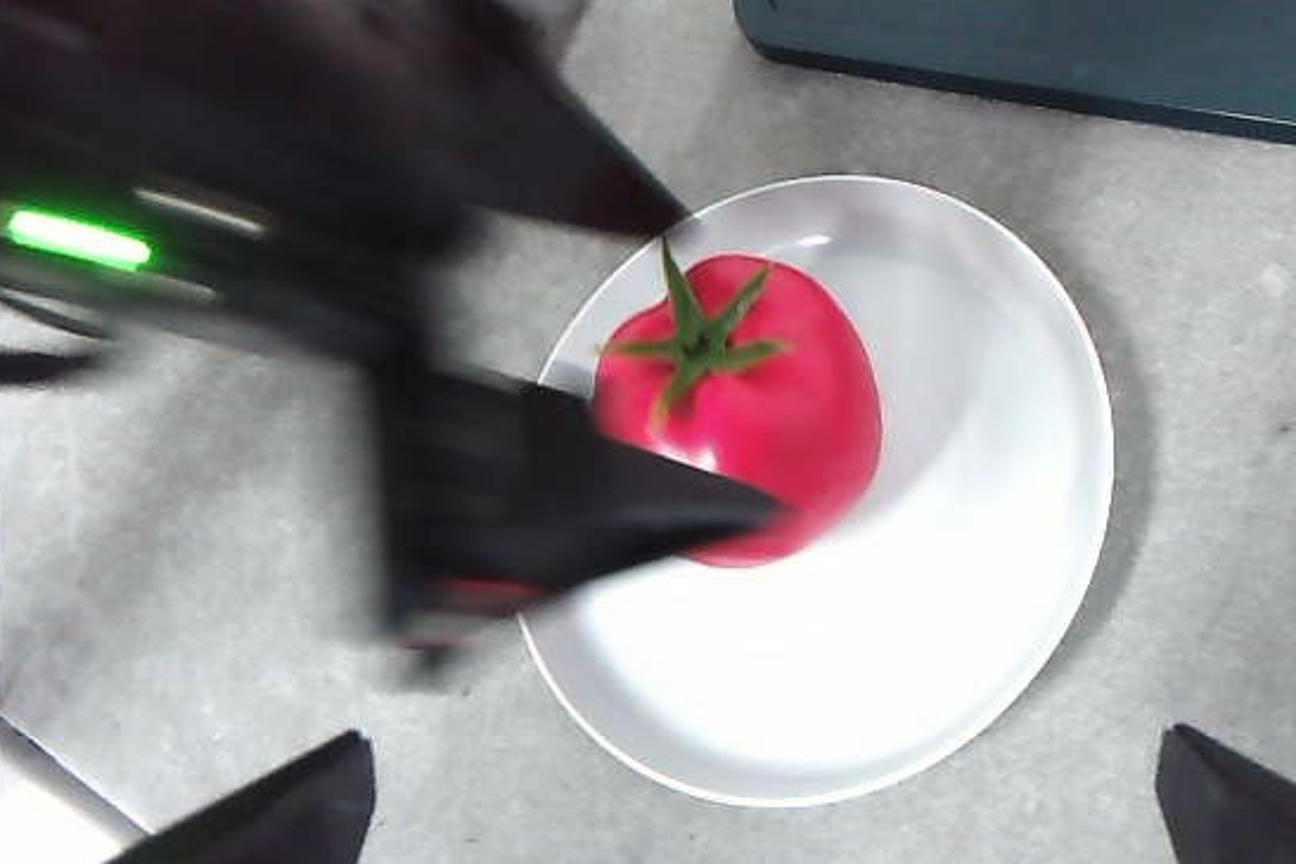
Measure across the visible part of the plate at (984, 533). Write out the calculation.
Real size ≈ 17.8 cm
Opposite edges: (728, 803), (963, 203)
Size in the image = √((963 - 728)² + (803 - 203)²) = 644 px
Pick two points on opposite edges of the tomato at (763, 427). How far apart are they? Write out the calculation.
Real size ≈ 7.4 cm
Opposite edges: (666, 286), (831, 526)
Size in the image = √((831 - 666)² + (526 - 286)²) = 291 px
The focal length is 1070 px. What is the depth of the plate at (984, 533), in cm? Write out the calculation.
Depth = focal length · real size / size in the image = 1070 · 17.8 / 644 = 29.6 cm
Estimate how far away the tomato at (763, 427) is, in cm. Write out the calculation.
Depth = focal length · real size / size in the image = 1070 · 7.4 / 291 = 27.2 cm
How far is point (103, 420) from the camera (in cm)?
46.1
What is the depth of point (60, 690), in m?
0.43
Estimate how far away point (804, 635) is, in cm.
30.3
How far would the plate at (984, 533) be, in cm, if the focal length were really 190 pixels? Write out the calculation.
Depth = focal length · real size / size in the image = 190 · 17.8 / 644 = 5.3 cm
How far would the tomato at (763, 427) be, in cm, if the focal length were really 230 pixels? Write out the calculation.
Depth = focal length · real size / size in the image = 230 · 7.4 / 291 = 5.8 cm
